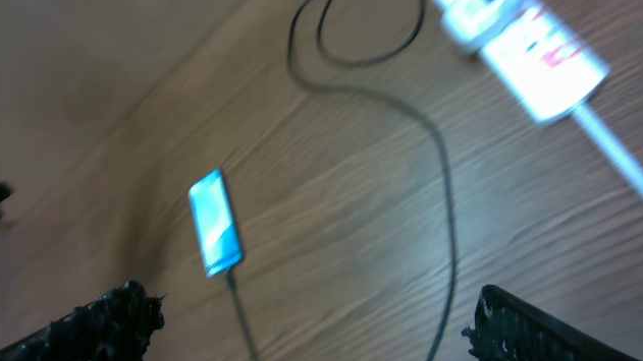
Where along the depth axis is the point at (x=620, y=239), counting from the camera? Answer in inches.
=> approx. 11.2 inches
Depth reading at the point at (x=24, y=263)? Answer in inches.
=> approx. 34.4 inches
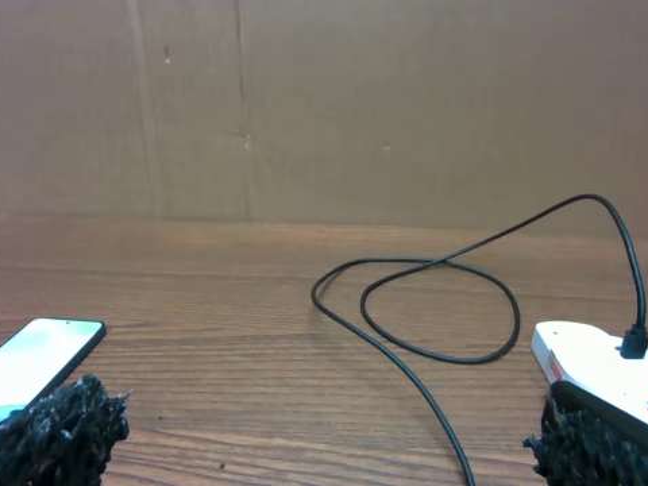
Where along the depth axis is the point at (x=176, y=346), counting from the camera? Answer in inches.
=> approx. 15.7 inches
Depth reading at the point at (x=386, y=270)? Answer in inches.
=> approx. 20.2 inches
